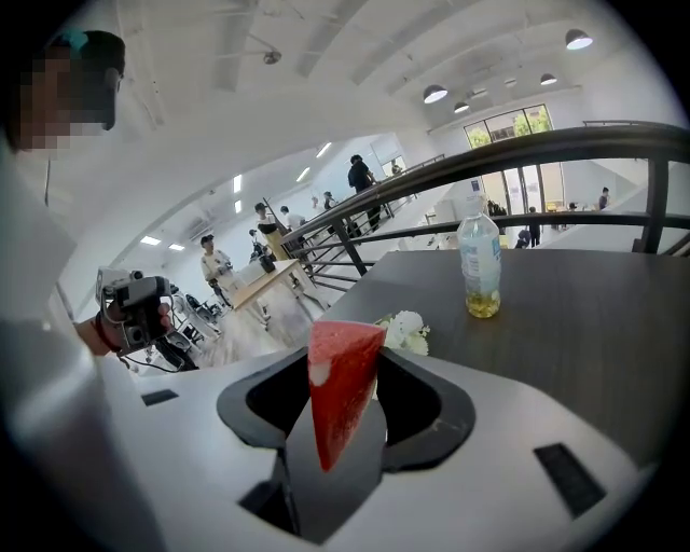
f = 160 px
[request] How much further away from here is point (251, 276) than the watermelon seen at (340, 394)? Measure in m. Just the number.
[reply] 1.84
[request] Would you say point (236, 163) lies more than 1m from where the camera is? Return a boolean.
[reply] true
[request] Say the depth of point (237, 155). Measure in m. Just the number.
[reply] 1.75
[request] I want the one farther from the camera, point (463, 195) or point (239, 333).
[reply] point (463, 195)
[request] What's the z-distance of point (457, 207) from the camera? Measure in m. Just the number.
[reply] 5.71
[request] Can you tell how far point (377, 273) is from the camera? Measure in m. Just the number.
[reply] 0.59
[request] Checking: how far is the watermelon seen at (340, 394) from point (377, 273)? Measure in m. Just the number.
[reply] 0.54
